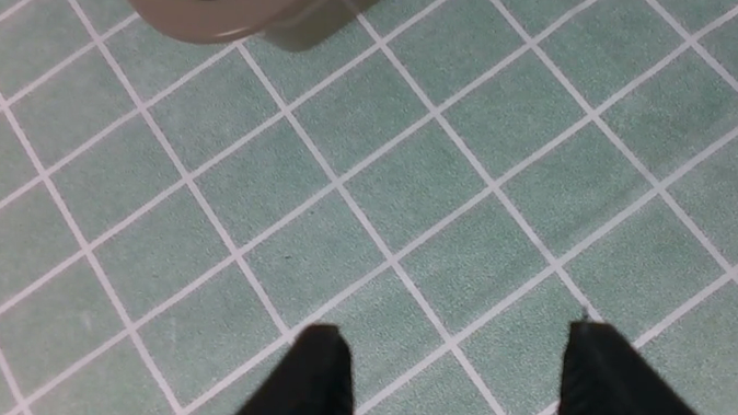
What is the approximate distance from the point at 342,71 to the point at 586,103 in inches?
3.96

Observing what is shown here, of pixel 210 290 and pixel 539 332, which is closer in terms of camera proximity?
pixel 539 332

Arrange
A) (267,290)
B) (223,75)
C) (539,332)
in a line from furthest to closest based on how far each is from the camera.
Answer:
(223,75) → (267,290) → (539,332)

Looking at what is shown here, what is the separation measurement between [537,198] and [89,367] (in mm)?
183

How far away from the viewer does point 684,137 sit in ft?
1.207

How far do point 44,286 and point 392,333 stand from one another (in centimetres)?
14.2

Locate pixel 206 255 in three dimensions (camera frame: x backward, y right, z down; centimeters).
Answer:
(-39.4, -6.3, 1.9)

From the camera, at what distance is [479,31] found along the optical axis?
0.398 meters

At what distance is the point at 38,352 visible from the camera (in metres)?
0.398

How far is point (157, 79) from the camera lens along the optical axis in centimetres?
42.3

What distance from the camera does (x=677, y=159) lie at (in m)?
0.366

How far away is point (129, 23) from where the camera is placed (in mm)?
433

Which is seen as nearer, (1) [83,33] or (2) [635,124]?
(2) [635,124]

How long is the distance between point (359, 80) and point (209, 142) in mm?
66

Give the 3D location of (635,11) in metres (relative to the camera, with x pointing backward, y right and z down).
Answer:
(-0.387, 0.107, -0.078)

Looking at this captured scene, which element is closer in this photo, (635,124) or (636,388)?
(636,388)

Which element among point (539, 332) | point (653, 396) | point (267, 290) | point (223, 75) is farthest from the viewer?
point (223, 75)

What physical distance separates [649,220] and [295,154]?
0.141 m

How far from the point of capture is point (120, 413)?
1.259 feet

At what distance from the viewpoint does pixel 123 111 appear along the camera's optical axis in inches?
16.59

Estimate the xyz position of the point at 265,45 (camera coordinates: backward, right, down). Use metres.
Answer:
(-0.417, -0.044, -0.068)

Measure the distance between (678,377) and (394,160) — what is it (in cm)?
13.3

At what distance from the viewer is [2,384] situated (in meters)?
0.397
